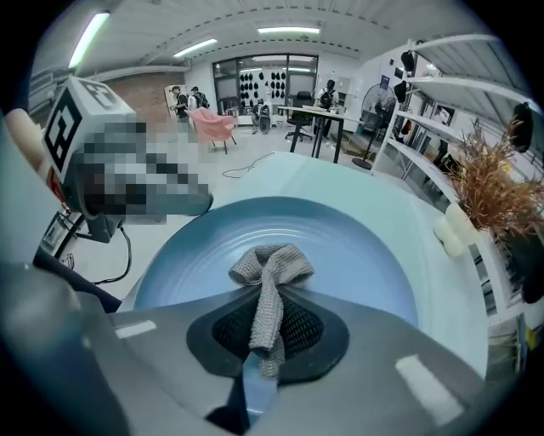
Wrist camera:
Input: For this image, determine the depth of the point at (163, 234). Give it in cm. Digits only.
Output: 103.0
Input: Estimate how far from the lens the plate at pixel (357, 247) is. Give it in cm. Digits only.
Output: 12.5
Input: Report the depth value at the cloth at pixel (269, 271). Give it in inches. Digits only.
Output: 4.0
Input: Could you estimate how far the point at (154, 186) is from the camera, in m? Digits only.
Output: 0.082
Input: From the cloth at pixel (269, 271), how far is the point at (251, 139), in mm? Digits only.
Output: 3297
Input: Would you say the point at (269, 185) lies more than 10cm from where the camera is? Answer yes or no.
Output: Yes
